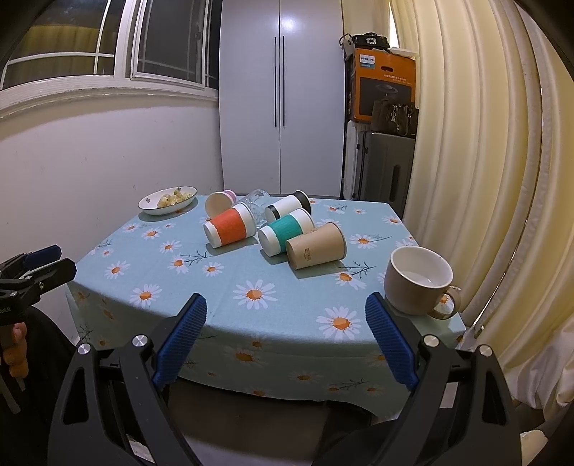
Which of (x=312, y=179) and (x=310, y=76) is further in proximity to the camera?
(x=312, y=179)

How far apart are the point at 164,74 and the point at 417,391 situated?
4.921ft

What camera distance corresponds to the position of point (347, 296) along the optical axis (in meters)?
0.314

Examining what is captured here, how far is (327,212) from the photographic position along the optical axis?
0.585 meters

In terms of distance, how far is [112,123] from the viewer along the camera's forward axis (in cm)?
61.2

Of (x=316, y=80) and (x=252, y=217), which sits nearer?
(x=252, y=217)

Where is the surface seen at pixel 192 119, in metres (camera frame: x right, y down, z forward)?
(-0.620, -0.802, 1.234)

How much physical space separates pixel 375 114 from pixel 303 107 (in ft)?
1.950

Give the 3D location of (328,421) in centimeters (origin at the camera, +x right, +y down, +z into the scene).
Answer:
(12.1, 50.1, 43.9)

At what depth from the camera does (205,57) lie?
1179mm

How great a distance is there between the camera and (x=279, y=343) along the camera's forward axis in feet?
0.838

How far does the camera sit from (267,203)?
1.678 feet

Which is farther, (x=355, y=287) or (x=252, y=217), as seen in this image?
(x=252, y=217)

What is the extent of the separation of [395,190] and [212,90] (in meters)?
1.547

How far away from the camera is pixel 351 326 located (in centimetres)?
26.3

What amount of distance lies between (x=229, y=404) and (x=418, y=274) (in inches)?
23.37

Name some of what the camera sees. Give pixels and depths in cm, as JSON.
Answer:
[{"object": "upright mug", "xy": [418, 284], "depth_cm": 22.8}]

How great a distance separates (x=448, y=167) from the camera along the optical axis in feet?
2.752
